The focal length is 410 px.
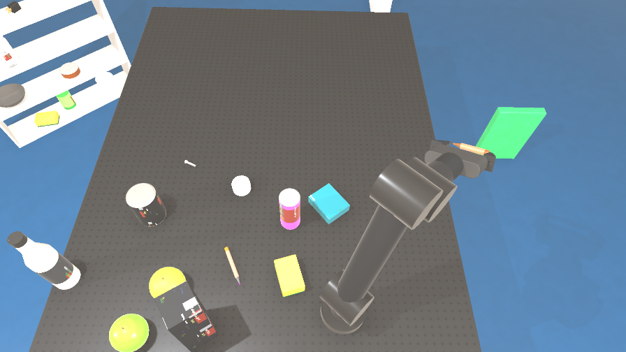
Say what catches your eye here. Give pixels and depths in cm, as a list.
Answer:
- sponge (289, 276): 100.7 cm
- bottle (45, 261): 90.3 cm
- pen (232, 264): 105.1 cm
- cap (241, 186): 116.2 cm

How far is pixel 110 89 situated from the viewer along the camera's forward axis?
84.94 inches

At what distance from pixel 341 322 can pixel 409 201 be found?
0.436 m

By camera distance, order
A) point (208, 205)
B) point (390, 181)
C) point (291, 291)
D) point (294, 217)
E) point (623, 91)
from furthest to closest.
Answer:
1. point (623, 91)
2. point (208, 205)
3. point (294, 217)
4. point (291, 291)
5. point (390, 181)

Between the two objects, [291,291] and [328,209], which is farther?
[328,209]

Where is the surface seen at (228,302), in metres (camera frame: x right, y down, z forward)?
(-0.207, 0.310, 1.007)

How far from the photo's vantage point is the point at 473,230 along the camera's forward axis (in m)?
1.809

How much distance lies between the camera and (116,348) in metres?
0.893

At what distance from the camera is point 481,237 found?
179.3 centimetres

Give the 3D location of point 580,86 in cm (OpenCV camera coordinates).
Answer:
(151.7, -51.0, 234.2)

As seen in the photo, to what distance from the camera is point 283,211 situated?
1.046 m

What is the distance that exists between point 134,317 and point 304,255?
0.422m

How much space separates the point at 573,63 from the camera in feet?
8.041

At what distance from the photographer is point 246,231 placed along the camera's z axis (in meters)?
1.115

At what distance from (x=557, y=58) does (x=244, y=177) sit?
2.224 m

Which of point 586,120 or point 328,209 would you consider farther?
point 586,120

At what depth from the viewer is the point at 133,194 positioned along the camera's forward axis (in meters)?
1.043

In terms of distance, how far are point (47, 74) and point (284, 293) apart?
1775 millimetres
